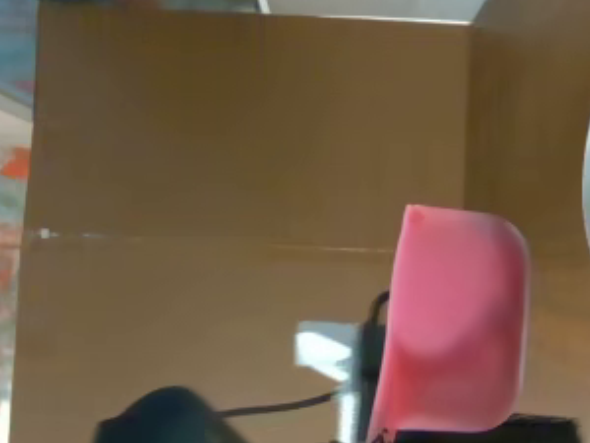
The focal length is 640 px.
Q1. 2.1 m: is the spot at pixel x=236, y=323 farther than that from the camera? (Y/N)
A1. N

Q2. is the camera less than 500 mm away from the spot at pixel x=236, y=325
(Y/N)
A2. N

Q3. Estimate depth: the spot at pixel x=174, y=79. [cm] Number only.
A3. 116.8

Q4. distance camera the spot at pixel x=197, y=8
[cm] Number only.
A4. 118.1

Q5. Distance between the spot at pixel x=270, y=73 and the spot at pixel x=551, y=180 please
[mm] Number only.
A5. 628

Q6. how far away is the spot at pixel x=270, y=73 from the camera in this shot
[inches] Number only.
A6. 45.3

